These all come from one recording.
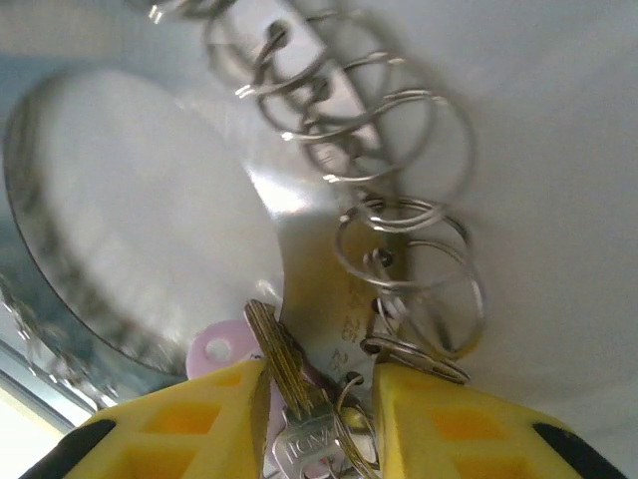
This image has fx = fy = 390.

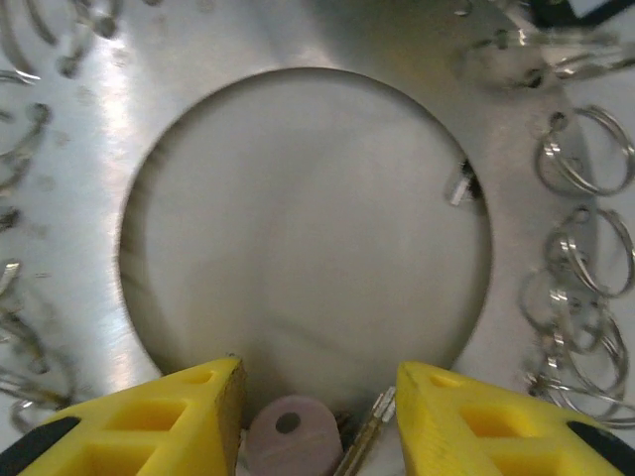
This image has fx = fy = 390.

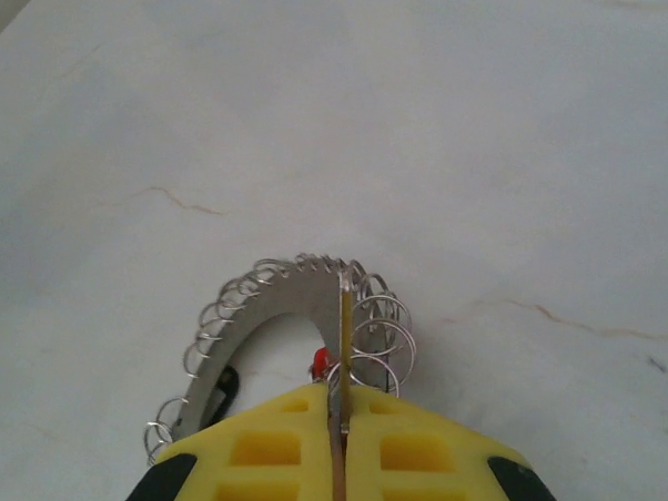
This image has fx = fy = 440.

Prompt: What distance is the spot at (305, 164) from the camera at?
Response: 26.2cm

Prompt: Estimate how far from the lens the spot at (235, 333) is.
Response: 22.7cm

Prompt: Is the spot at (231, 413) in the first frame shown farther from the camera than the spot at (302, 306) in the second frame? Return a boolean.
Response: false

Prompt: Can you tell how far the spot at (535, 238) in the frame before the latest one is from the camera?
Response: 9.8cm

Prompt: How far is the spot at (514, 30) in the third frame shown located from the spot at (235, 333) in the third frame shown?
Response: 22.7cm

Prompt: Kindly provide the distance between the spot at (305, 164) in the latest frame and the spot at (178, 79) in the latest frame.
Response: 16.0cm

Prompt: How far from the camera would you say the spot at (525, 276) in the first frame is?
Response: 7.2cm

